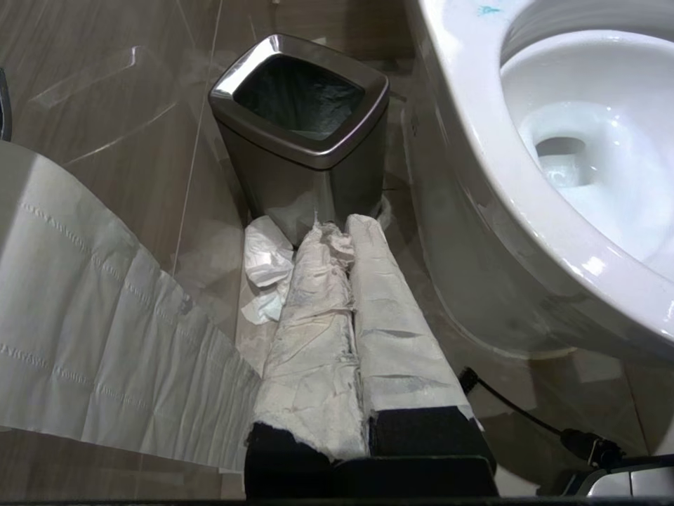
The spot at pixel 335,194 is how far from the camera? 0.656m, roughly.
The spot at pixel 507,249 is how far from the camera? 0.415m, roughly.
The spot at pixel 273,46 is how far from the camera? 0.678m, roughly.
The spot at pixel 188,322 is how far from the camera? 0.309m, roughly.
